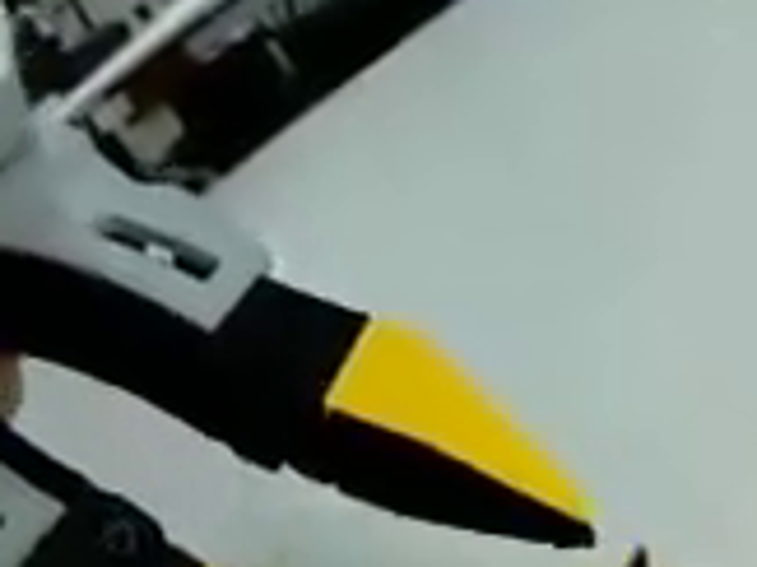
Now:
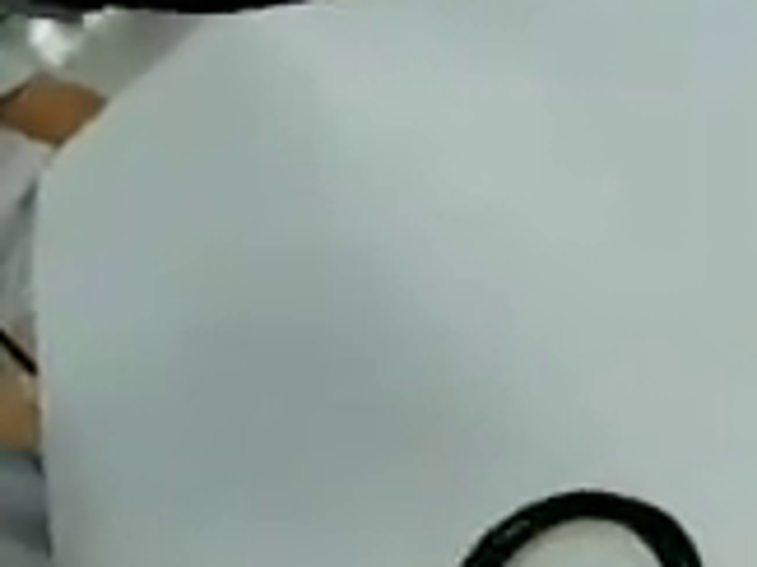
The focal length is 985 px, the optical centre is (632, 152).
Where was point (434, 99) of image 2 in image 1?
hidden
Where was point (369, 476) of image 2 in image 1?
out of view
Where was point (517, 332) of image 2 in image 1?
out of view
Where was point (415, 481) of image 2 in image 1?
out of view
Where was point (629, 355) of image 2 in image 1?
out of view
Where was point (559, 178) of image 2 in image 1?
hidden
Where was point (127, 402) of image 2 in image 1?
out of view
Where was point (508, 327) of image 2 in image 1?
out of view
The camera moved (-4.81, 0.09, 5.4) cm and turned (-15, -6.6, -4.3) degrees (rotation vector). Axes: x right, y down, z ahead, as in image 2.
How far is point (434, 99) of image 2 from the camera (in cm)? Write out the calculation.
Match in image 1: hidden, so can't triangulate
Depth ≈ 30.5 cm
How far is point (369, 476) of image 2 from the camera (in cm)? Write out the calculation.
Match in image 1: out of view, so can't triangulate
Depth ≈ 19.1 cm
